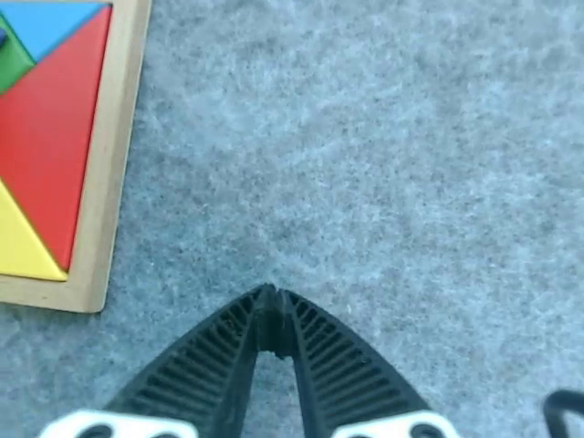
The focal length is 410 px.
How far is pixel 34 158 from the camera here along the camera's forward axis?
5.65 inches

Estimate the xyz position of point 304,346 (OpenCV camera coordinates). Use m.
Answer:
(0.000, 0.031, 0.101)

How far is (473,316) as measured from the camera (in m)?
0.13

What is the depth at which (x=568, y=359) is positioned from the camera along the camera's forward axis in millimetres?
125

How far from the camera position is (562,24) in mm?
139

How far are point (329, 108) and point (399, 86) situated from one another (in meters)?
0.03

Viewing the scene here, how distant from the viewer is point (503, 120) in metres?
0.14

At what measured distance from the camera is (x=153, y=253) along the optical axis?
0.14 m

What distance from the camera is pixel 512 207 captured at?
13.3 cm

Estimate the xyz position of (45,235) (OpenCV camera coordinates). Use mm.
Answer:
(-87, 6, 139)

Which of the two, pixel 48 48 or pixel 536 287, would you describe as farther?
pixel 48 48

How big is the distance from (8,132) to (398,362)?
156 millimetres

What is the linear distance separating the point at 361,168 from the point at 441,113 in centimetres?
3.2

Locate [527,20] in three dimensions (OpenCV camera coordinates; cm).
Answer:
(7.7, -6.8, 14.1)

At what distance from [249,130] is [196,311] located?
2.57 inches

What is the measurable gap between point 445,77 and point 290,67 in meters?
0.05

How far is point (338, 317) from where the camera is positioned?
0.442 feet

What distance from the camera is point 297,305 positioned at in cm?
11.7

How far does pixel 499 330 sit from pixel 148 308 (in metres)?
0.12
